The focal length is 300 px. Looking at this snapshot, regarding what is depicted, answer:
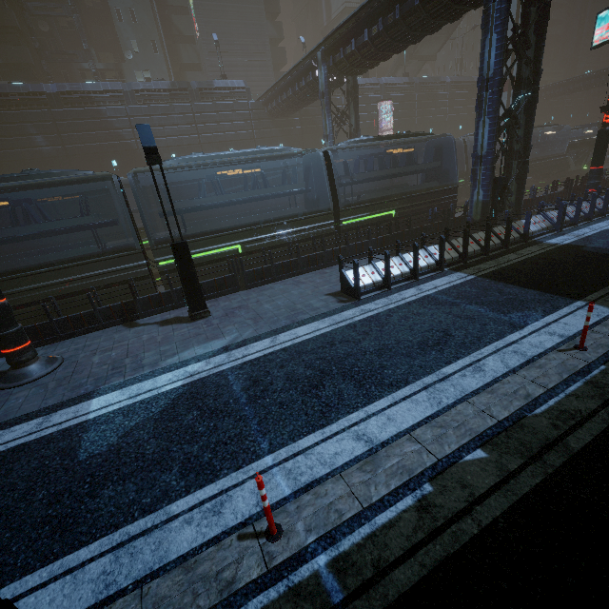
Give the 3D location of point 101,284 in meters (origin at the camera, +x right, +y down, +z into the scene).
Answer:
(-7.35, -0.71, 11.02)

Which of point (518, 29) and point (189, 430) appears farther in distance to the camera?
point (518, 29)

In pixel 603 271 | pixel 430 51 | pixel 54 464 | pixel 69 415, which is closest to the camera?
pixel 54 464

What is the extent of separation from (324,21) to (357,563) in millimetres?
79099

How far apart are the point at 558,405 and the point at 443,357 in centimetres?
193

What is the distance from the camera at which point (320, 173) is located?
46.3 feet

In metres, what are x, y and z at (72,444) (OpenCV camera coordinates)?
(-4.10, 2.48, 5.39)

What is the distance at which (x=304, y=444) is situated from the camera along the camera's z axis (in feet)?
15.5

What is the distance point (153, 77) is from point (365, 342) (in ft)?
157

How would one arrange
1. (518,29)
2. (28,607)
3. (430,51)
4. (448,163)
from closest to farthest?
(28,607) < (518,29) < (448,163) < (430,51)

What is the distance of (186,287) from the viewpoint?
938 cm

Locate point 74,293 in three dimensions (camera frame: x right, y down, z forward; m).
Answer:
(-8.11, -0.39, 10.75)

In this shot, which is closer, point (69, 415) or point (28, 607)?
point (28, 607)

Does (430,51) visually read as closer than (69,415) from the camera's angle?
No

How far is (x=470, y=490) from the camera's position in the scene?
3.74 m

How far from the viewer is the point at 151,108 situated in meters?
29.4

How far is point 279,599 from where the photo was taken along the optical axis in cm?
304

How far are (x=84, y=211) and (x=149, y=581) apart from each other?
1147 cm

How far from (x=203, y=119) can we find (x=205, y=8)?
18584 millimetres

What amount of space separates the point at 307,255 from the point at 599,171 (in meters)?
17.7

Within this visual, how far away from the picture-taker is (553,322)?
6.93 meters

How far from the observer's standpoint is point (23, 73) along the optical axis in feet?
104

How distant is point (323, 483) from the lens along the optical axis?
13.3ft
